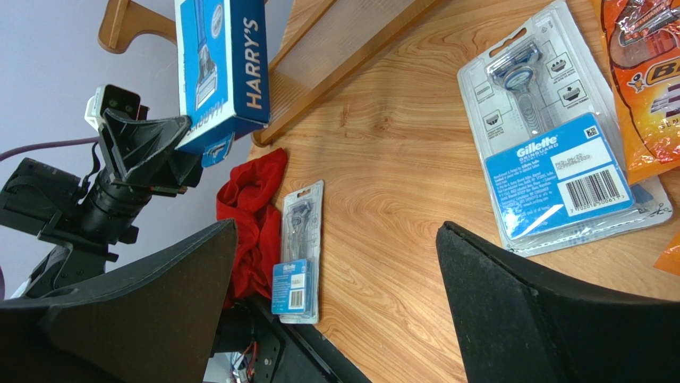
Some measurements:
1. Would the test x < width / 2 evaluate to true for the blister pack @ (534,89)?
no
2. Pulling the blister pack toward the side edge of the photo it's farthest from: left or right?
left
